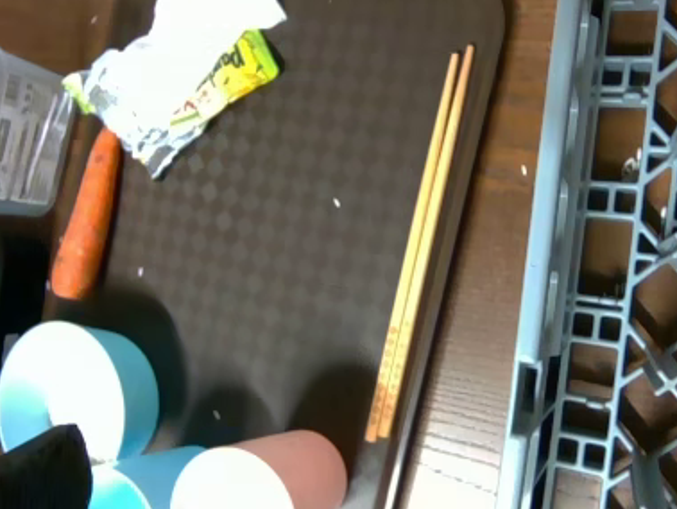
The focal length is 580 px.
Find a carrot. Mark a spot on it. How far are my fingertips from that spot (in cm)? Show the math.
Where the fingertips would meet: at (392, 472), depth ≈ 9.5 cm
Carrot: at (86, 232), depth ≈ 42.3 cm
Ahead = object depth − fingertip depth = 42.3 − 9.5 = 32.8 cm
Right of the fingertips ≈ -22.4 cm
Down from the fingertips ≈ -5.4 cm
Distance = √(ahead² + right² + down²) = √(32.8² + (-22.4)² + (-5.4)²) = 40.1 cm
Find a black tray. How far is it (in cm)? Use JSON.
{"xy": [253, 271], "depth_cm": 39.5}
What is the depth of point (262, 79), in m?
0.390
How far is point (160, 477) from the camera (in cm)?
34.0
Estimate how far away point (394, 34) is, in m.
0.366
